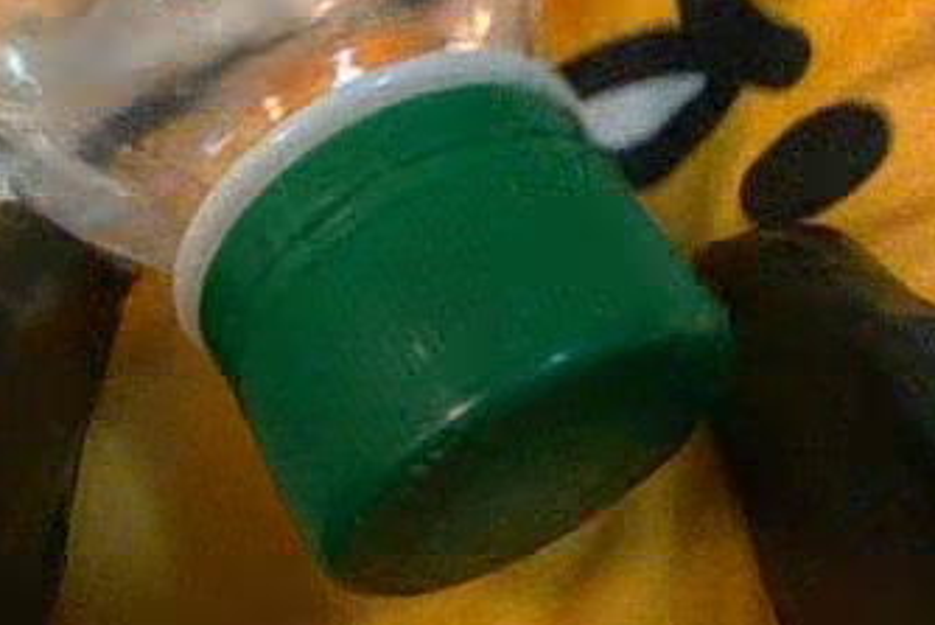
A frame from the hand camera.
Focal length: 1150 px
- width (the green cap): 2.9 cm.
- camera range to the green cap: 6.6 cm.
